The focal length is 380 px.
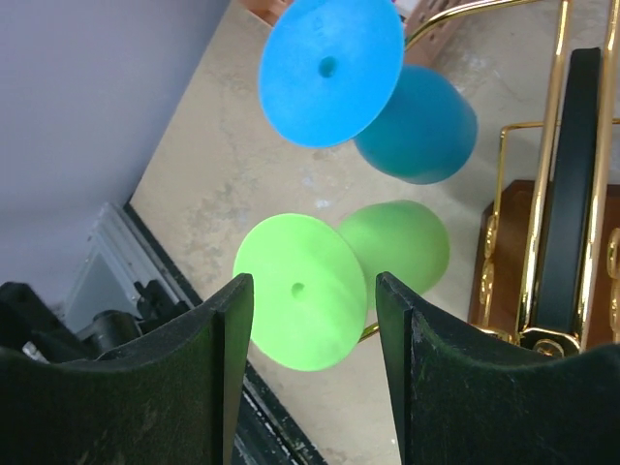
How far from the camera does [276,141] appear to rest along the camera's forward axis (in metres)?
0.522

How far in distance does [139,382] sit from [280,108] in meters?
0.155

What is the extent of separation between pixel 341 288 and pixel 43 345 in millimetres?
269

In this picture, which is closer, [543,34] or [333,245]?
[333,245]

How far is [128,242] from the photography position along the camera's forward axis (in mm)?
691

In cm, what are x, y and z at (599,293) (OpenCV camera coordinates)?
(24.6, 4.8, 32.6)

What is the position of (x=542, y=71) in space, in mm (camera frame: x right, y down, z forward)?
(218, -160, 361)

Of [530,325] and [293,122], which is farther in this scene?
[293,122]

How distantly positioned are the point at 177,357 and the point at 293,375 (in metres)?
0.468

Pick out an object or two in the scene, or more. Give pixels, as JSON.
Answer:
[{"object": "green wine glass", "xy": [295, 305]}, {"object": "blue wine glass", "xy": [329, 68]}, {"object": "wine glass rack", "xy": [535, 243]}]

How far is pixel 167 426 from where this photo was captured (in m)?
0.066

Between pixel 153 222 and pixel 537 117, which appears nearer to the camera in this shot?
pixel 537 117

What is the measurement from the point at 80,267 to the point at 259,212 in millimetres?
470

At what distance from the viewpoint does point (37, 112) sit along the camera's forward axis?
1.730ft

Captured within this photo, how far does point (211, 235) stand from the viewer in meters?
0.587

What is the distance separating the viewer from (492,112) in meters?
0.383

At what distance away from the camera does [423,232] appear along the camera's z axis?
10.52 inches

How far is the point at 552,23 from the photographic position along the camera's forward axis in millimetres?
357
